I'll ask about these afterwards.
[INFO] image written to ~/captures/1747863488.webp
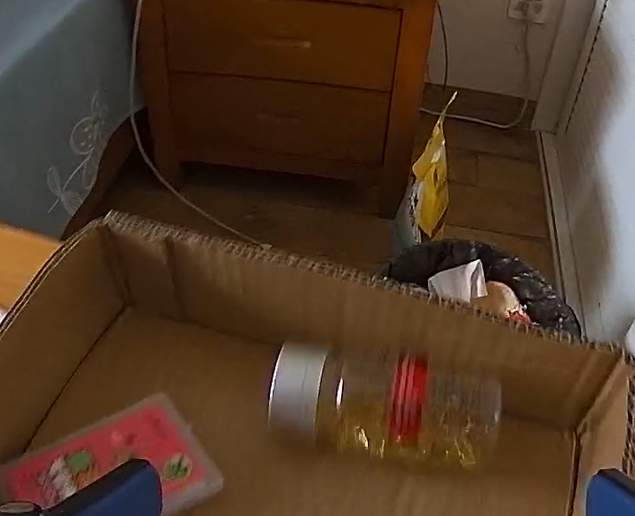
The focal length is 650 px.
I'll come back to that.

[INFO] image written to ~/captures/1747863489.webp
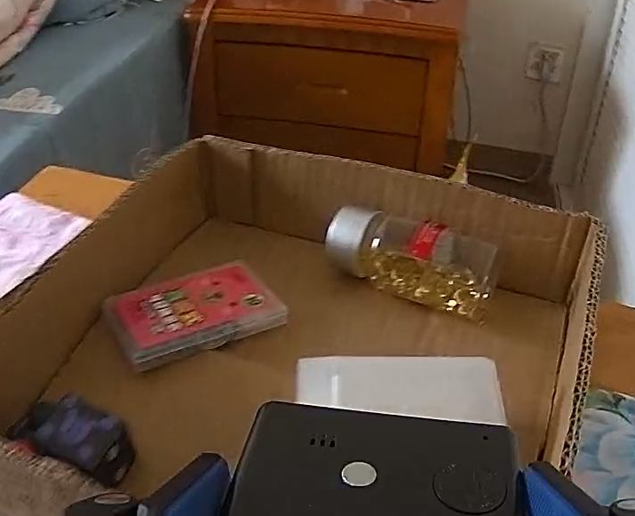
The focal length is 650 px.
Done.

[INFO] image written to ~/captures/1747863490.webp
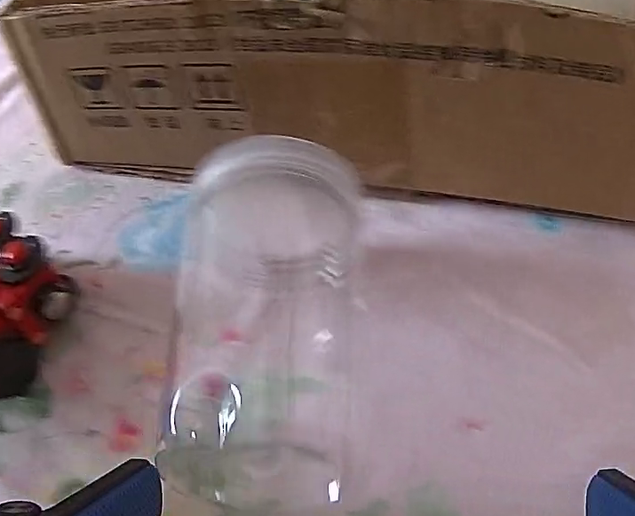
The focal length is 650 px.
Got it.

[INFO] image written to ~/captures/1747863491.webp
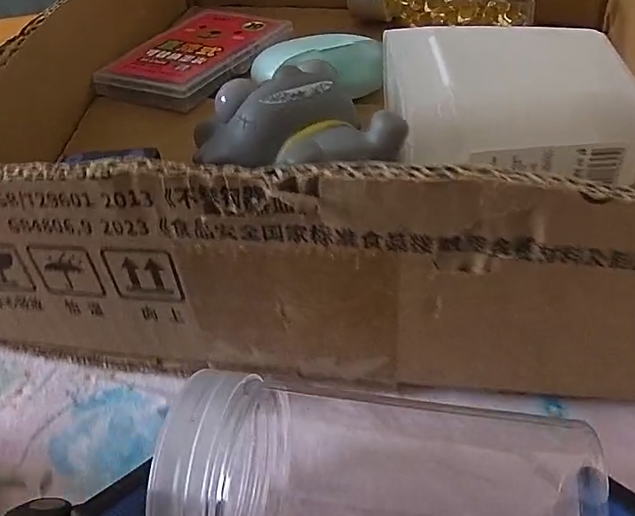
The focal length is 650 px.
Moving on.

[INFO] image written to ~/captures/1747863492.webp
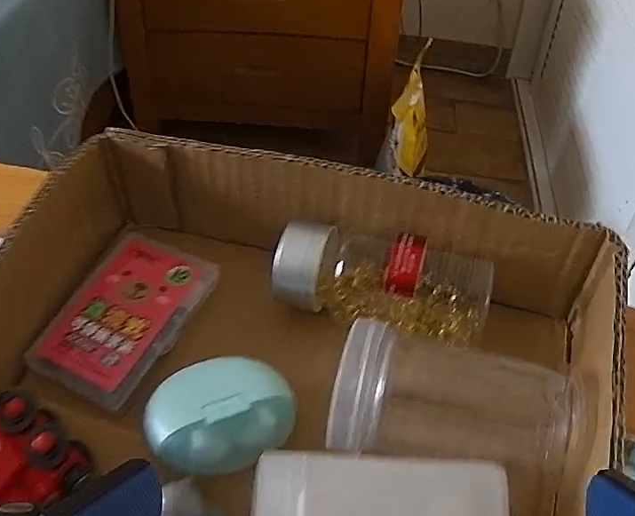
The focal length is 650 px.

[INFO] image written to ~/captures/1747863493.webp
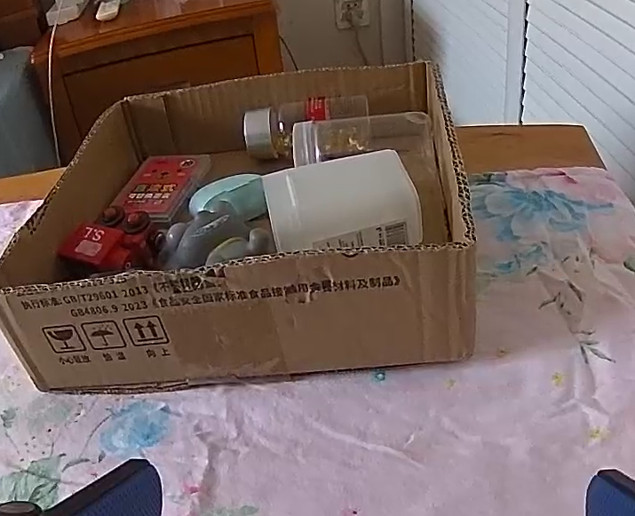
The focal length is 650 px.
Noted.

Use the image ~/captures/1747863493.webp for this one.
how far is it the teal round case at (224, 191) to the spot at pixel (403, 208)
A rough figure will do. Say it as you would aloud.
One hundred twenty-six millimetres.
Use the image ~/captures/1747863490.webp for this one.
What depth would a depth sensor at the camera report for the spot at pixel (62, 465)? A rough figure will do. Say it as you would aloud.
One hundred eighty-two millimetres.
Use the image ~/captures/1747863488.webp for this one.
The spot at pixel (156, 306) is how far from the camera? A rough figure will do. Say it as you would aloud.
Three hundred thirty-four millimetres.
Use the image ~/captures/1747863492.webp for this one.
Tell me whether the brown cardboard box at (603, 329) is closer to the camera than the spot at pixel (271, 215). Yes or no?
Yes.
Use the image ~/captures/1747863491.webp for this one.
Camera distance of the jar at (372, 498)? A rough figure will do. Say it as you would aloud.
One hundred fourteen millimetres.
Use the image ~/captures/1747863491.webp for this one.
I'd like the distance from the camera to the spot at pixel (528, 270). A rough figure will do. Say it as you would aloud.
One hundred forty-seven millimetres.
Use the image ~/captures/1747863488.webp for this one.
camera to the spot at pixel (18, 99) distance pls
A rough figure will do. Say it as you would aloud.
Seven hundred seventy-three millimetres.
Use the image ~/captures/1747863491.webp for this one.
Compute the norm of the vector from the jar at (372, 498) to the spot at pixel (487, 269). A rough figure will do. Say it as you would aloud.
Sixty-one millimetres.
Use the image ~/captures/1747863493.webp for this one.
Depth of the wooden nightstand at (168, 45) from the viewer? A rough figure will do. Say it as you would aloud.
One thousand one hundred ninety-one millimetres.
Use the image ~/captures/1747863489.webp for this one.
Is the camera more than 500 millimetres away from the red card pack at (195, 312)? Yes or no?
No.
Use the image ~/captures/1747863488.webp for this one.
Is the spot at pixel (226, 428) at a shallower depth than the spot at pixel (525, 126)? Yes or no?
Yes.
